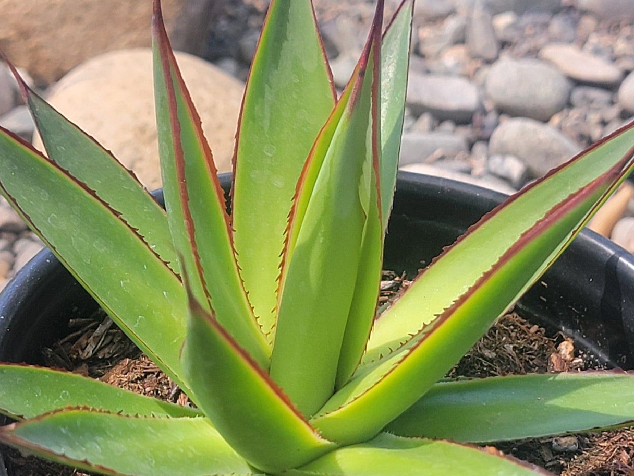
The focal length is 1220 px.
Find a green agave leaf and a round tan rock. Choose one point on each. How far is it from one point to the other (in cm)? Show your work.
Green agave leaf: pixel (333, 248), depth ≈ 40.7 cm
Round tan rock: pixel (132, 107), depth ≈ 79.9 cm
Gap in the image plane ≈ 16.8 cm
Depth gap = 79.9 - 40.7 = 39.2 cm
Total distance = √(gap in the image plane² + depth gap²) = √(16.8² + 39.2²) = 42.6 cm
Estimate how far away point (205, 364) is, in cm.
36.6
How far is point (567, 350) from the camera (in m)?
0.53
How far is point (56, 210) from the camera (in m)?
0.45
